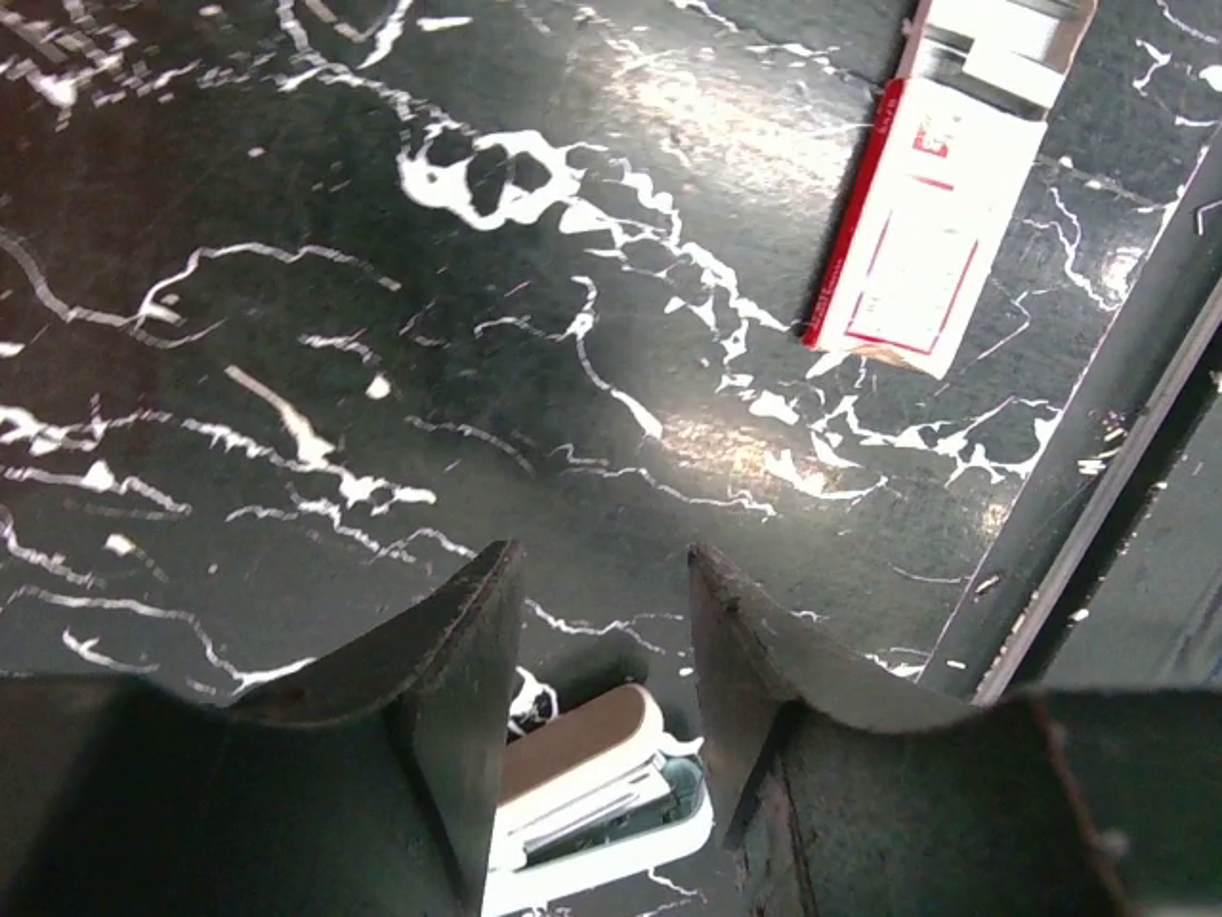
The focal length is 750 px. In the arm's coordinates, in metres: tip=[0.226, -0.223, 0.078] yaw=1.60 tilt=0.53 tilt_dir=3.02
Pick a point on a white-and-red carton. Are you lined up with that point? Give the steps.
White-and-red carton: at (961, 123)
Spot straight below the gripper: (585, 451)
Offset right in the picture: about 0.091 m
Offset up in the picture: about 0.087 m
Picture right, in the arm's axes = (cos(yaw), sin(yaw)) = (cos(1.60), sin(1.60)) = (-0.029, 1.000)
Picture up, in the arm's axes = (-sin(yaw), cos(yaw)) = (-1.000, -0.029)
Move = offset right * picture right + offset up * picture up = 0.091 * (-0.029, 1.000) + 0.087 * (-1.000, -0.029) = (-0.090, 0.088) m
Goal = tip + move = (0.226, -0.223) + (-0.090, 0.088) = (0.136, -0.135) m
Distance to move = sqrt((-0.090)^2 + 0.088^2) = 0.126 m
Lined up (within 0.02 m)? 0.126 >= 0.02, so no
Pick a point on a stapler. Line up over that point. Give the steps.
Stapler: at (604, 797)
Spot straight below the gripper: (585, 451)
Offset right in the picture: about 0.005 m
Offset up in the picture: about -0.107 m
Picture right, in the arm's axes = (cos(yaw), sin(yaw)) = (cos(1.60), sin(1.60)) = (-0.029, 1.000)
Picture up, in the arm's axes = (-sin(yaw), cos(yaw)) = (-1.000, -0.029)
Move = offset right * picture right + offset up * picture up = 0.005 * (-0.029, 1.000) + (-0.107) * (-1.000, -0.029) = (0.107, 0.008) m
Goal = tip + move = (0.226, -0.223) + (0.107, 0.008) = (0.333, -0.215) m
Distance to move = sqrt(0.107^2 + 0.008^2) = 0.107 m
Lined up to begin with (within 0.02 m)? 0.107 >= 0.02, so no
